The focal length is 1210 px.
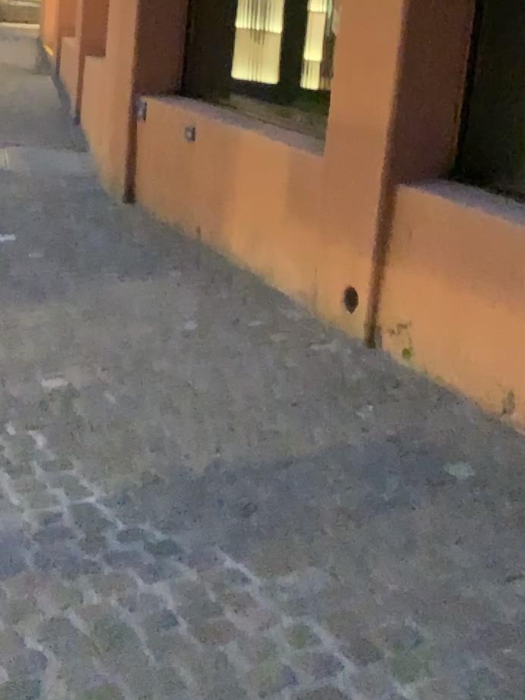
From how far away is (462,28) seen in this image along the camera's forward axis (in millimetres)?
4458

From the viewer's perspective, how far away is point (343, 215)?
4778mm

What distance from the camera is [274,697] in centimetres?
240

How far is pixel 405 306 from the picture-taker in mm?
4496

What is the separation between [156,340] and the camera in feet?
15.1

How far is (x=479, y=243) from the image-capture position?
406 cm

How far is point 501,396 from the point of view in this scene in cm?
399

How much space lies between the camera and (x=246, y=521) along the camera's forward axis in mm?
3151

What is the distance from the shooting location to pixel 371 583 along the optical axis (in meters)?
2.85
